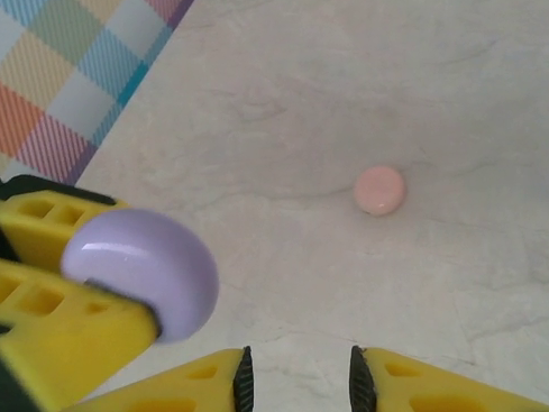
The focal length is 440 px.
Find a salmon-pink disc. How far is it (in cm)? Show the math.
Pixel: (380, 189)
Edges: (354, 190), (405, 190)
Size in the image = 405 − 354 = 51 px
Physical size ≈ 4.9 cm
Depth = focal length × physical size / size in the image = 440 × 4.9 / 51 = 42.3 cm
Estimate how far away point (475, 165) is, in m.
0.401
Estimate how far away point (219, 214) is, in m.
0.523
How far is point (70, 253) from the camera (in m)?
0.130
